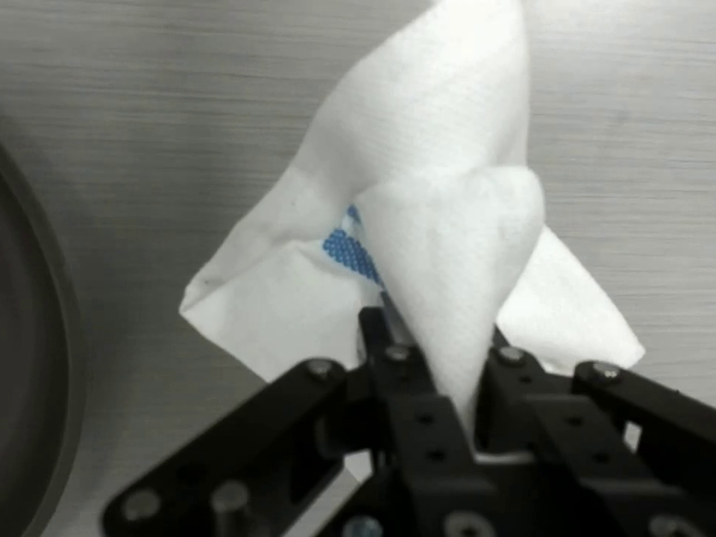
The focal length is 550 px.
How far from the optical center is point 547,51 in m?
0.28

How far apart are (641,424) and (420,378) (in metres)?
0.04

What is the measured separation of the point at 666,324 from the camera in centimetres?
33.6

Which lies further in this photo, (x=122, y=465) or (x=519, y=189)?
(x=122, y=465)

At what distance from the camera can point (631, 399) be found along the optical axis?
116mm

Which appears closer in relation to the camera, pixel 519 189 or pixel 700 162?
pixel 519 189

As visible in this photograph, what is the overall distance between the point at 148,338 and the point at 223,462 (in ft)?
0.68

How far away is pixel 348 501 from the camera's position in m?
0.09

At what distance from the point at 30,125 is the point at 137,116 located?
49 mm

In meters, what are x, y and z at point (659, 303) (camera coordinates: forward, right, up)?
(0.332, 0.175, -0.020)

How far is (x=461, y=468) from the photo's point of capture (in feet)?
0.29

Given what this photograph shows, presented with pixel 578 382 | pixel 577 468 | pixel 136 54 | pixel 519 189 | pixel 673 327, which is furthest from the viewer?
pixel 673 327

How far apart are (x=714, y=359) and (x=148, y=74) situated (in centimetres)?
35.9

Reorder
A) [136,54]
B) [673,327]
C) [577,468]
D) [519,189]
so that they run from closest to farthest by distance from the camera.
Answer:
[577,468] < [519,189] < [136,54] < [673,327]

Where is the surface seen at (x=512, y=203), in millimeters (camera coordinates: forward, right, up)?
(144, 40, 17)

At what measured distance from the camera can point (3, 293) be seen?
258 millimetres

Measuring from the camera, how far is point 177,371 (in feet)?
0.94

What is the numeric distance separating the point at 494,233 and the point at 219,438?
84mm

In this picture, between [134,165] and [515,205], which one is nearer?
[515,205]

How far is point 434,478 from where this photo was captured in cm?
8.4

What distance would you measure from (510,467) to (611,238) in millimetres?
251

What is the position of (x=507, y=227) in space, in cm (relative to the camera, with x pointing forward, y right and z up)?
(14.3, 3.8, 1.1)

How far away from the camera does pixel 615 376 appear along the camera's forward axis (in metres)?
0.12
